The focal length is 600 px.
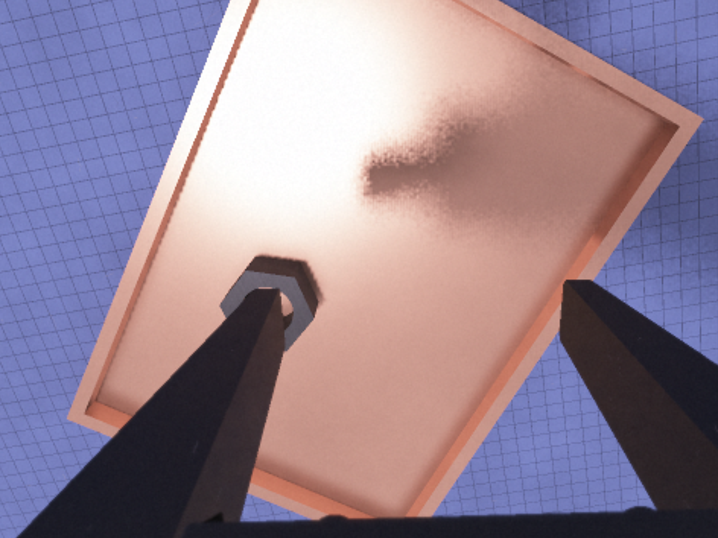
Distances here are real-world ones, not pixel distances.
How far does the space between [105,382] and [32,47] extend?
16.6 centimetres

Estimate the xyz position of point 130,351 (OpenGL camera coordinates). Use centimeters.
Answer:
(-11.8, -4.3, -31.3)

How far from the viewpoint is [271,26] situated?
255 millimetres

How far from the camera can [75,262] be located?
0.985 feet

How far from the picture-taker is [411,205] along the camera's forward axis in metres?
0.280

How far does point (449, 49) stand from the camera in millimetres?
255

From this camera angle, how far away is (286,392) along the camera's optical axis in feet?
1.043

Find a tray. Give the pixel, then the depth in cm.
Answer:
[384, 207], 28.1 cm

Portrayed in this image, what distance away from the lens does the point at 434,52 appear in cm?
25.6

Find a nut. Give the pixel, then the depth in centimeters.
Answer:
[288,283], 27.4 centimeters

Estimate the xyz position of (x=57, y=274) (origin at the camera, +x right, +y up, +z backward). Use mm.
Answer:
(-150, -3, -303)

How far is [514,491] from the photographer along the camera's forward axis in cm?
33.8

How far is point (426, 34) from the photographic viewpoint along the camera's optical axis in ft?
0.832
